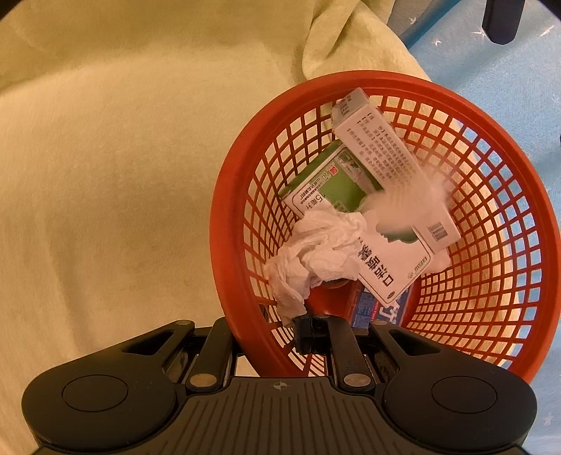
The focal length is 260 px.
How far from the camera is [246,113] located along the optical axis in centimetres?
31.8

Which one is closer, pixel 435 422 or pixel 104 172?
pixel 435 422

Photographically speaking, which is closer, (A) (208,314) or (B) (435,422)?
(B) (435,422)

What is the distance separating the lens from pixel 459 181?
0.17 metres

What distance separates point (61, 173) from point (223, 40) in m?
0.33

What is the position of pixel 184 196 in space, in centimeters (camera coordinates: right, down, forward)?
(-8.9, -5.3, 25.8)

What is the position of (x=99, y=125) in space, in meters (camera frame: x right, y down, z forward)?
(-0.205, -0.146, 0.238)

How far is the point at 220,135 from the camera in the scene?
294 mm

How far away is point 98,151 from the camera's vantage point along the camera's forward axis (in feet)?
0.76

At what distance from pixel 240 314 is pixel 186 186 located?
20.7 cm

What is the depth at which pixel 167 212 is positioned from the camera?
246 mm

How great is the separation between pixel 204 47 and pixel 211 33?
3.0cm

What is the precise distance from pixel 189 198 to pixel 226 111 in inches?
5.51

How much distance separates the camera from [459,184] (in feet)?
0.57

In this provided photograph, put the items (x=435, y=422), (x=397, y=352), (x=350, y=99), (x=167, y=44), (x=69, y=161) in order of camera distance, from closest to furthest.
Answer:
(x=435, y=422)
(x=397, y=352)
(x=350, y=99)
(x=69, y=161)
(x=167, y=44)

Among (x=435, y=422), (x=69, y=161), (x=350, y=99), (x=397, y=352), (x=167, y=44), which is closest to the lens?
(x=435, y=422)

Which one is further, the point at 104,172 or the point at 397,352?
the point at 104,172

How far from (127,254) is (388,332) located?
0.749 feet

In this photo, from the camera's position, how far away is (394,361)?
0.209 feet

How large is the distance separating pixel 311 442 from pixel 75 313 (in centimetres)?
24.5

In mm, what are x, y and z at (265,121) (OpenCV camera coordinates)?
(-2, -62, 118)

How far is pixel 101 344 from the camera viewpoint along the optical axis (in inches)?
7.55

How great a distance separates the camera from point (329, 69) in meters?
0.34
